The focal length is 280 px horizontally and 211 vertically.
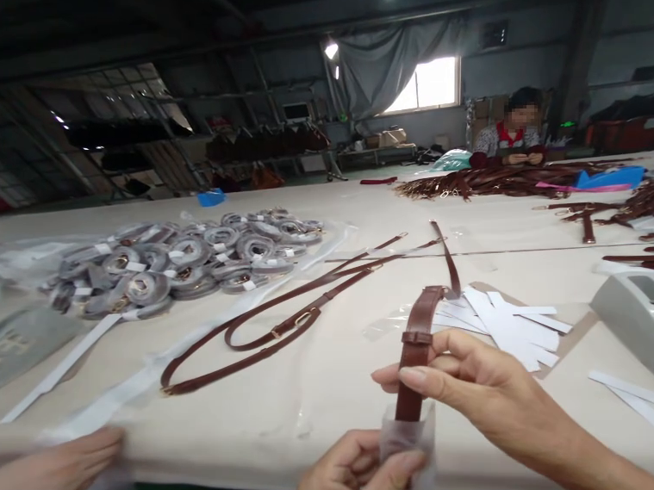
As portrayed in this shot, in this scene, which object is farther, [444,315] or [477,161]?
[477,161]

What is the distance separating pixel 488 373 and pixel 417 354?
50mm

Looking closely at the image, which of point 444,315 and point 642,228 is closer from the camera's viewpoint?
point 444,315

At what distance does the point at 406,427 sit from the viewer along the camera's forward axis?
184mm

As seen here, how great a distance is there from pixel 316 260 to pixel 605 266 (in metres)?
0.699

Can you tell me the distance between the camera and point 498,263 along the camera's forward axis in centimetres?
60.7

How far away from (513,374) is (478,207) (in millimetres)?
1033

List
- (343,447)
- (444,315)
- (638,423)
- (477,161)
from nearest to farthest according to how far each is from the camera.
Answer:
(343,447), (638,423), (444,315), (477,161)

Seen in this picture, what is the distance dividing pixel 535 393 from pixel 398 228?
839 millimetres

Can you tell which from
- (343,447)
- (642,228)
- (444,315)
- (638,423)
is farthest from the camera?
(642,228)

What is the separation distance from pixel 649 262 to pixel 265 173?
4.112 m

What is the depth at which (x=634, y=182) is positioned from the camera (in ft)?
2.787

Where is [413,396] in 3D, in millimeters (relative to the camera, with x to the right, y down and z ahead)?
(64, 151, 187)

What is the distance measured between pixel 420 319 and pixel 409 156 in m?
6.396

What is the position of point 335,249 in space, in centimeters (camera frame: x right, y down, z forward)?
(2.9, 2.1, 85.6)

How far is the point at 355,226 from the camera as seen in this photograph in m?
1.017

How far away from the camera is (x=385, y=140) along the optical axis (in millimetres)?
5511

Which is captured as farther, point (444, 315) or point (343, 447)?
point (444, 315)

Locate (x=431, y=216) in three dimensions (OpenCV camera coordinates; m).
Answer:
(0.393, -0.143, 1.005)

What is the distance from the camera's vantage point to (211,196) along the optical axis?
200.9 centimetres

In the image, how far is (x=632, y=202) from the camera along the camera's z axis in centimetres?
70.1

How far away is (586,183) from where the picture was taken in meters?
0.953

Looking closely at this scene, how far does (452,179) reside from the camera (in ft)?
4.050
